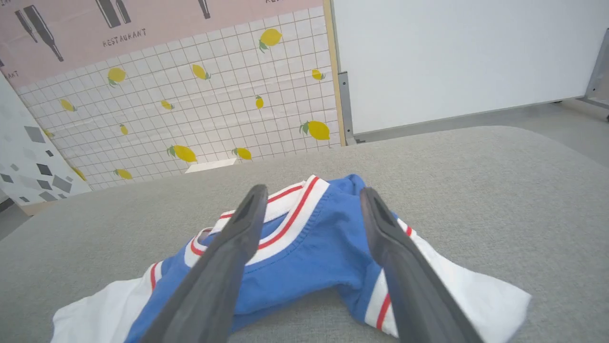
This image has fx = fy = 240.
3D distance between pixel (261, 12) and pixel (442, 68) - 72.7cm
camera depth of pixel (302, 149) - 91.7cm
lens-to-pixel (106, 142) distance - 94.3cm
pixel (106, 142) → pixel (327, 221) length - 111.8cm
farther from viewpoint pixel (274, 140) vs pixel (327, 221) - pixel (274, 140)
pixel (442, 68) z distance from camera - 92.9cm
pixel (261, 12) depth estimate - 69.3cm
